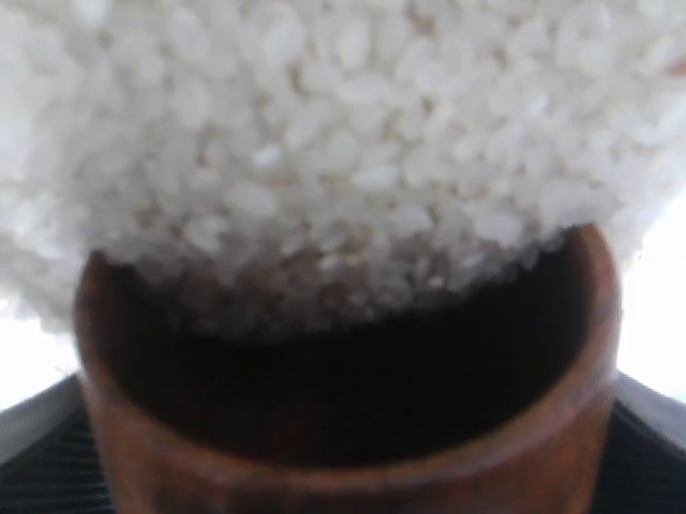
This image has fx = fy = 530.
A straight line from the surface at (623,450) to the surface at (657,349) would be 29.2 centimeters long.
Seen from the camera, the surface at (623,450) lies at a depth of 7.9 centimeters.
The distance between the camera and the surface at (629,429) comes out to 7.7 centimeters.
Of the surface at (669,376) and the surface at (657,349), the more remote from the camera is the surface at (669,376).
